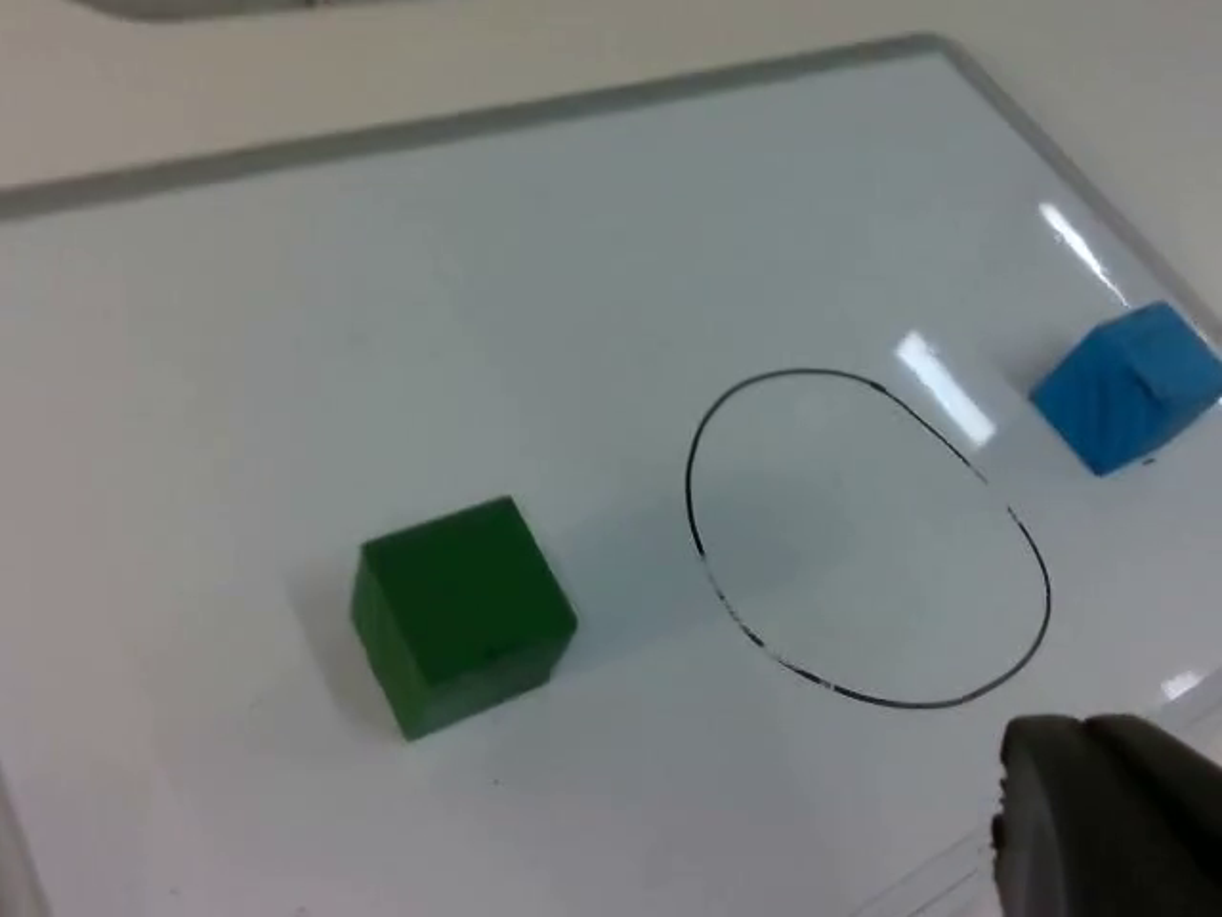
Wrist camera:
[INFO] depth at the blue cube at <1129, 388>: 48.5 centimeters
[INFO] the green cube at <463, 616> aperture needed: 6.5 centimeters
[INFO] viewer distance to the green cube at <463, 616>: 33.3 centimeters
